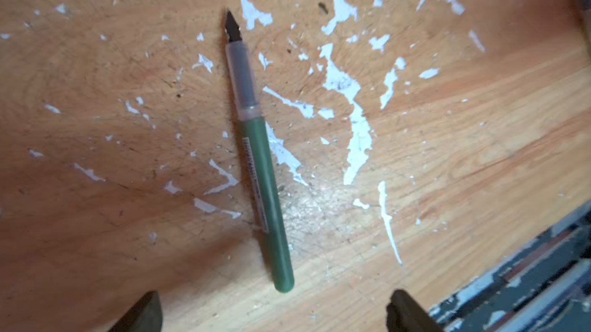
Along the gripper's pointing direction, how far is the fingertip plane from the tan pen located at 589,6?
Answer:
17.9 centimetres
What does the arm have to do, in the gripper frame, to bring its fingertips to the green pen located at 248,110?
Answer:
left by 1.0 centimetres, up by 4.2 centimetres, forward by 6.0 centimetres
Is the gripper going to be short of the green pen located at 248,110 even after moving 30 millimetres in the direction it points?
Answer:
yes
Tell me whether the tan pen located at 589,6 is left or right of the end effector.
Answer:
right
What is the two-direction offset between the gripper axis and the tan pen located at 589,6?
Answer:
right by 24.9 centimetres, up by 7.7 centimetres
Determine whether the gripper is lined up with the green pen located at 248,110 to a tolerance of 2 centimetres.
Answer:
no
